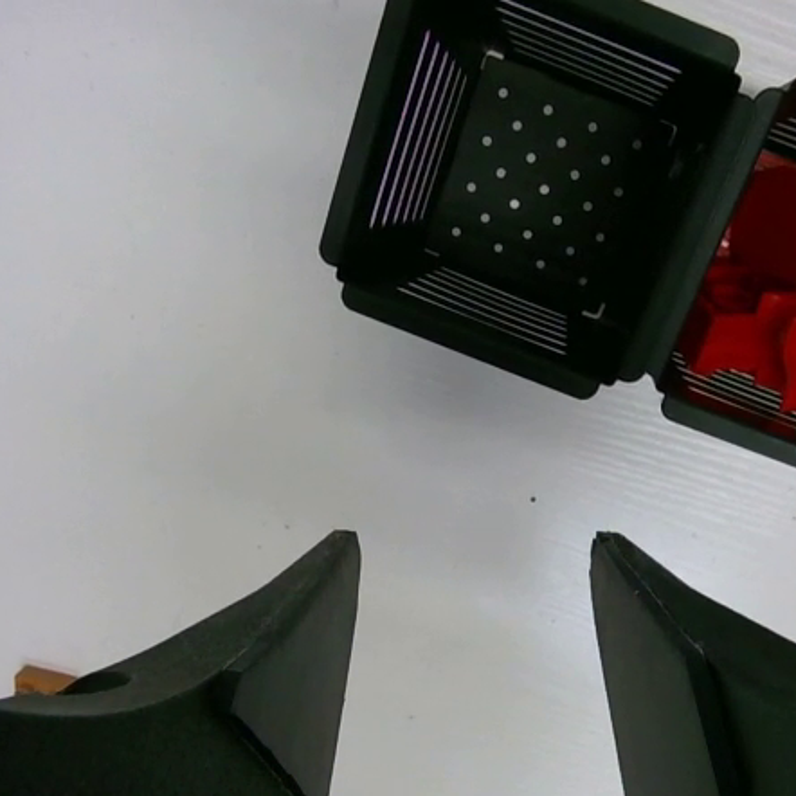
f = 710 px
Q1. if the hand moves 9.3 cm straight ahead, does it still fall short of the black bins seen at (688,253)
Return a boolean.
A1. false

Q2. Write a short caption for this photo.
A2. Gripper near bins on a table

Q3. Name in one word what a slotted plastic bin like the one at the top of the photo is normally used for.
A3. Storage

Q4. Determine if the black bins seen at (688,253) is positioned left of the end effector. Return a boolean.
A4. false

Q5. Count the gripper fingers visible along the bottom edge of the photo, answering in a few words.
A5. Two fingers

